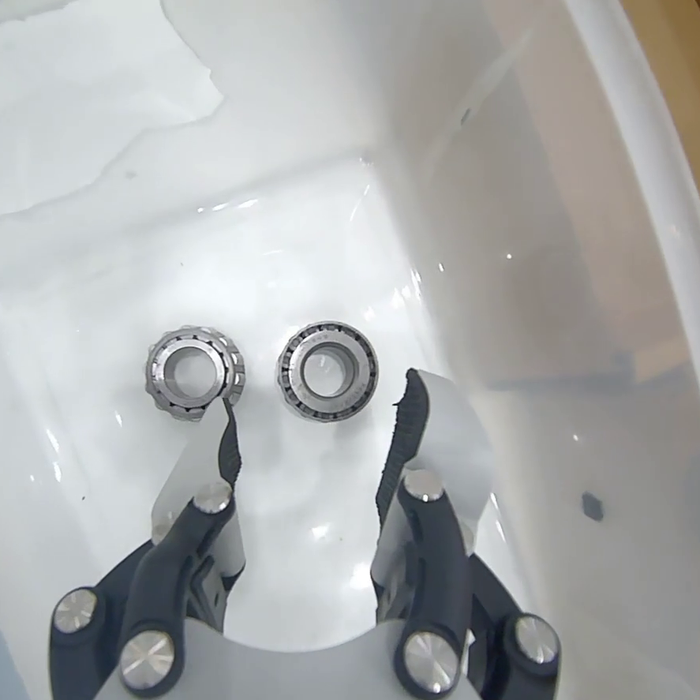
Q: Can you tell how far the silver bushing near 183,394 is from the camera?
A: I'd say 14.5 cm.
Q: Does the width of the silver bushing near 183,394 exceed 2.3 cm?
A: yep
